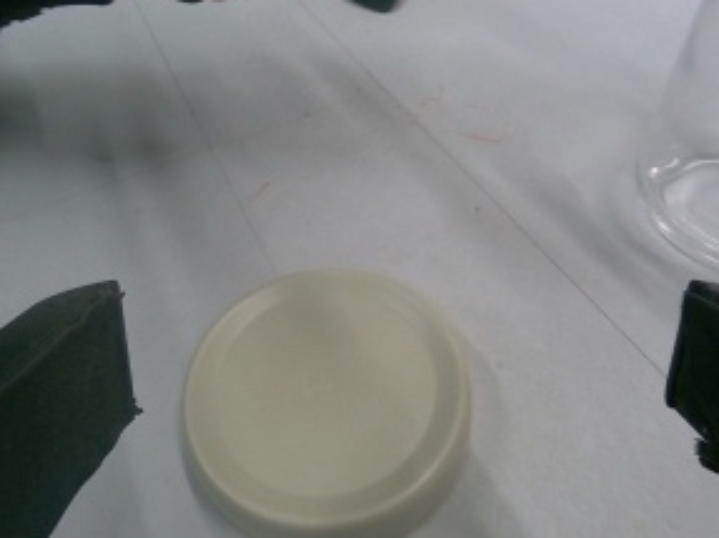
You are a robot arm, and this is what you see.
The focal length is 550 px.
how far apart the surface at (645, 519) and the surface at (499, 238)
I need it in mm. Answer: 104 millimetres.
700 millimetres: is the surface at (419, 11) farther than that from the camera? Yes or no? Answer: No.
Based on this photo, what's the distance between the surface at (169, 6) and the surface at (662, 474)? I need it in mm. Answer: 360 millimetres.
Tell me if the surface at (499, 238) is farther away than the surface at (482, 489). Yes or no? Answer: Yes.
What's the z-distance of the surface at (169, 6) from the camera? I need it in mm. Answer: 343 millimetres.
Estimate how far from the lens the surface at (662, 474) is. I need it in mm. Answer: 152 millimetres.
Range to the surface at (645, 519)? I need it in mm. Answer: 145 millimetres.
